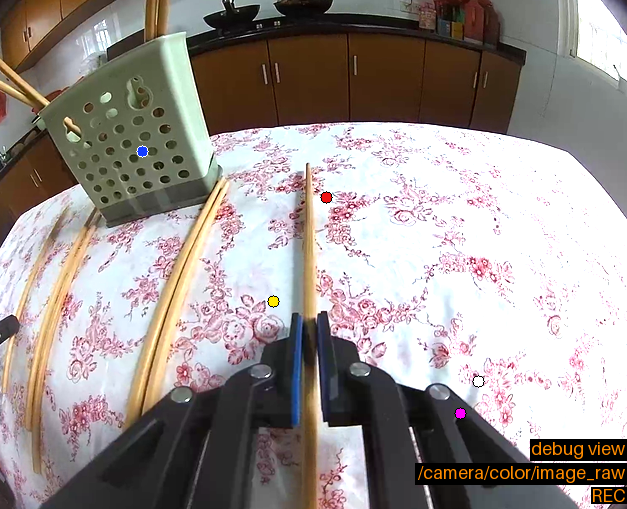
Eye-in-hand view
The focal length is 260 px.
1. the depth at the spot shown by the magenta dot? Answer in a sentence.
The spot shown by the magenta dot lies at roughly 5.2 centimetres from the camera.
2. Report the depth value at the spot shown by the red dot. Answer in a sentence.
The scene depth at the spot shown by the red dot is 20.3 centimetres.
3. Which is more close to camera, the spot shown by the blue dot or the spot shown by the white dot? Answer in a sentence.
Depth-wise, of the spot shown by the blue dot and the spot shown by the white dot, the nearer is the spot shown by the white dot.
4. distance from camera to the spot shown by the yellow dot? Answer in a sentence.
Seen from the camera, the spot shown by the yellow dot lies at a depth of 14.4 centimetres.
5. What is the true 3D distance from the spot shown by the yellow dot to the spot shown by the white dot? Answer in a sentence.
distance from the spot shown by the yellow dot to the spot shown by the white dot is roughly 12.4 centimetres
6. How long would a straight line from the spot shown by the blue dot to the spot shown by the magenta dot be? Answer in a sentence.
The spot shown by the magenta dot lies at a distance from the spot shown by the blue dot of about 23.9 centimetres.
